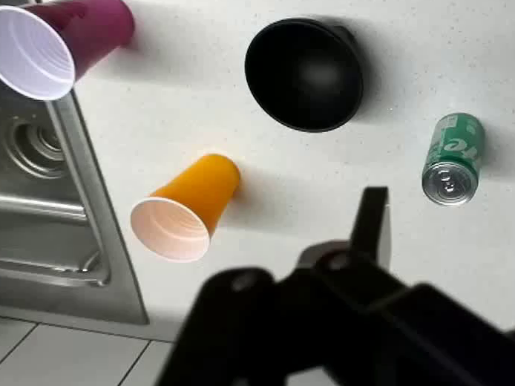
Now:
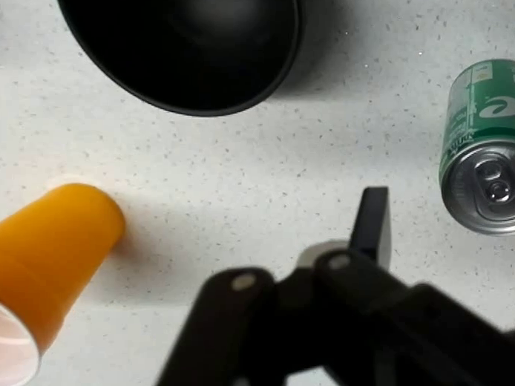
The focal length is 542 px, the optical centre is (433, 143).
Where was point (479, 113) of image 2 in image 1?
[444, 147]
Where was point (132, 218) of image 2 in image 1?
[245, 177]
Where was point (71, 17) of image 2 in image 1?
[250, 79]
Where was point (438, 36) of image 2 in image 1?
[431, 98]
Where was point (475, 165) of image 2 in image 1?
[438, 172]
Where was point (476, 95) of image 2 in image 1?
[444, 136]
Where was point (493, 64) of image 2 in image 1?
[458, 117]
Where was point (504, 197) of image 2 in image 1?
[451, 189]
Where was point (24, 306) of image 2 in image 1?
[204, 218]
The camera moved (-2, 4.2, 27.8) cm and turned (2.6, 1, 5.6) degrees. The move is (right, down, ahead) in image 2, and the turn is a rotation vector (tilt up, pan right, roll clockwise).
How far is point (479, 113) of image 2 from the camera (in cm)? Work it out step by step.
Match in image 1: (444, 147)
Lens distortion: small
With the camera's turn undone = (444, 147) rotated by (-2.6, -1, -5.6) degrees = (436, 171)
Disparity in y = 171 - 113 = 58 px
Pixels from centre = 171 - 143 = 28 px
Depth = (focal length * move down - pixels from centre * move ahead) / disparity = (542 * 4.2 - 28 * 27.8) / 58 = (2276.4 - 778.4) / 58 = 1498 / 58 = 25.8 cm
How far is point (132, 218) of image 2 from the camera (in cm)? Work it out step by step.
Match in image 1: (245, 177)
Lens distortion: small
With the camera's turn undone = (245, 177) rotated by (-2.6, -1, -5.6) degrees = (239, 221)
Disparity in x = 239 - 132 = 107 px
Pixels from centre = 239 - 433 = -194 px
Depth = (focal length * move right - pixels from centre * move ahead) / disparity = (542 * (-2) - (-194) * 27.8) / 107 = (-1084 - (-5393.2)) / 107 = 4309.2 / 107 = 40.3 cm
